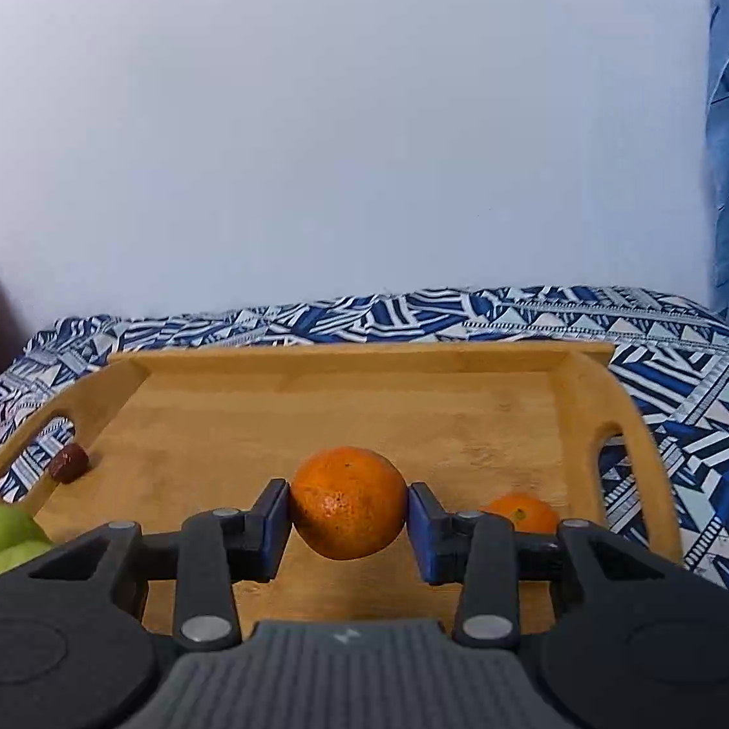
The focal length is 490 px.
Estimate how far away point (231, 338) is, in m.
0.435
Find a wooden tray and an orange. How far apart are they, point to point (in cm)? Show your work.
Wooden tray: pixel (355, 401), depth: about 29.0 cm
Orange: pixel (348, 501), depth: about 12.6 cm
Difference in the image plane: about 1.8 cm
Depth difference = 29.0 - 12.6 = 16.4 cm
Distance = sqrt(difference in the image plane^2 + depth difference^2) = sqrt(1.8^2 + 16.4^2) = 16.5 cm
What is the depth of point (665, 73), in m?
0.327
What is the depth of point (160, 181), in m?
0.467
